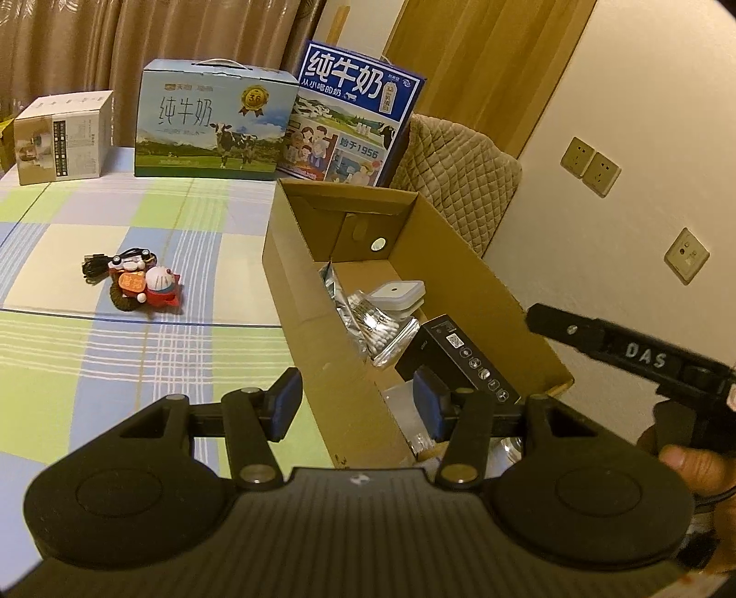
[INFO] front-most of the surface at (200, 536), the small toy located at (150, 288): surface at (200, 536)
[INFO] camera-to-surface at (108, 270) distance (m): 0.34
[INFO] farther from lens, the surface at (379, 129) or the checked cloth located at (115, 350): surface at (379, 129)
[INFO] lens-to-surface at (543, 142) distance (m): 0.78
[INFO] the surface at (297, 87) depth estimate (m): 0.50
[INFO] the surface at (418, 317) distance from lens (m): 0.47
